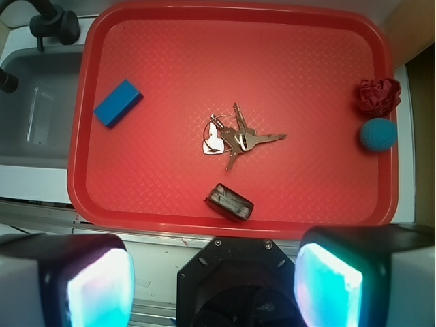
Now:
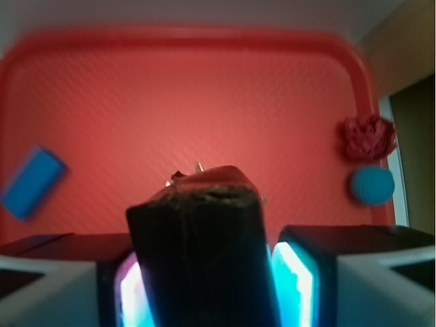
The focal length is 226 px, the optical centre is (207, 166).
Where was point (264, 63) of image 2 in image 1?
[298, 32]
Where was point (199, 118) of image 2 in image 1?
[240, 69]
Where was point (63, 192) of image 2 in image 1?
[135, 113]
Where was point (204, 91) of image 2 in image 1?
[246, 50]
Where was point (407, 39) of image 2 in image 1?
[412, 17]
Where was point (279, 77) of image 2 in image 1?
[309, 44]
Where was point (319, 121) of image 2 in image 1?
[339, 82]
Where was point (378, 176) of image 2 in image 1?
[382, 125]
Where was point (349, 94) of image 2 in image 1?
[368, 63]
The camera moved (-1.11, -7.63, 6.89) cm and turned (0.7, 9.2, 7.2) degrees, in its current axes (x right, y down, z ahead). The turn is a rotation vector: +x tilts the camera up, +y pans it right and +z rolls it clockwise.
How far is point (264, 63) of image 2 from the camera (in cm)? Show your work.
Same point in image 1: (298, 32)
Lens distortion: too large to triangulate
Depth ≈ 24.3 cm
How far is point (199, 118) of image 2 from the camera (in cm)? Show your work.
Same point in image 1: (240, 69)
Lens distortion: small
Without the rotation = (240, 69) rotated by (-0.7, -9.2, -7.2) degrees = (191, 72)
Parallax in y = 72 - 118 = -46 px
Pixels from centre = 72 - 166 = -94 px
Depth = (focal length × move down - pixels from centre × move ahead) / parallax = (226 × (-7.63) - (-94) × 6.89) / (-46) = (-1724.38 - (-647.66)) / (-46) = -1076.72 / (-46) = 23.4 cm
